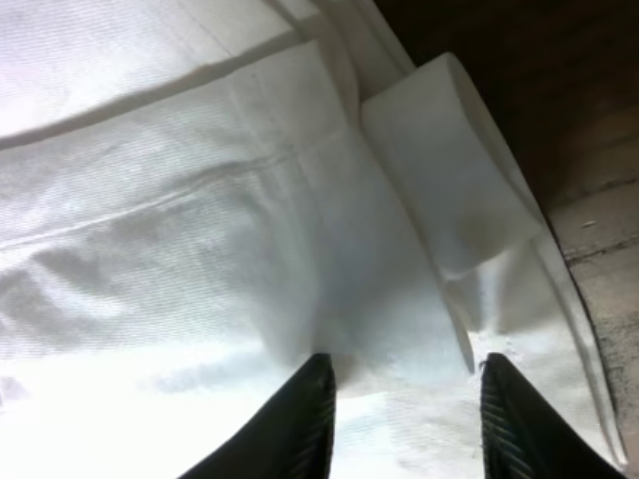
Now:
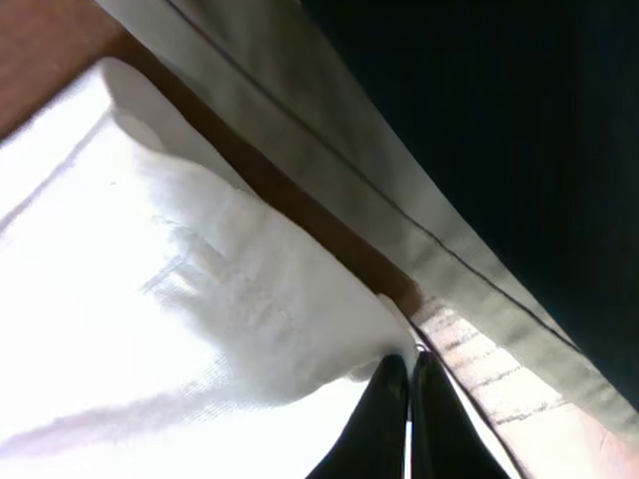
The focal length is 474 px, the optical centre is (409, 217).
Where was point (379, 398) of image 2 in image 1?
on the gripper
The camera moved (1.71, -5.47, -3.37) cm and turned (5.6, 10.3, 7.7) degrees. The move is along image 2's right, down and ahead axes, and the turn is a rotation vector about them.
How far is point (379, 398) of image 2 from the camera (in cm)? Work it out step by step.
Same point in image 1: it moves with the camera, so can't triangulate
Depth: about 7.4 cm
